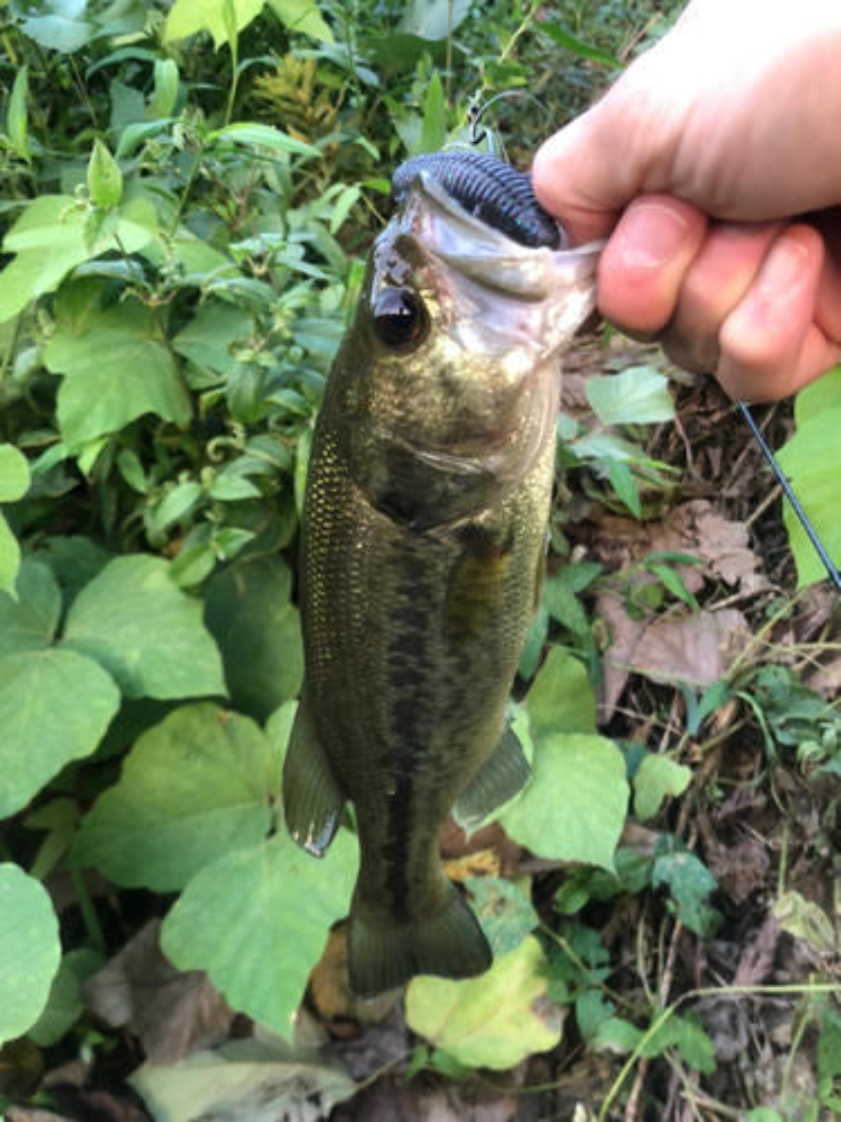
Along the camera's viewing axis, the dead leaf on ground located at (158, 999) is 46.0 centimeters out.
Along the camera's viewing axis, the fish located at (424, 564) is 28.1 centimeters out.
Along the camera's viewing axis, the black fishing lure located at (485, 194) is 24.8 centimeters out.
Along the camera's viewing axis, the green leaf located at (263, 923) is 39.4 centimeters out.
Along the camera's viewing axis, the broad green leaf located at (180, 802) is 43.7 centimeters out.
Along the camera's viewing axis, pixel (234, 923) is 39.7 centimeters out.
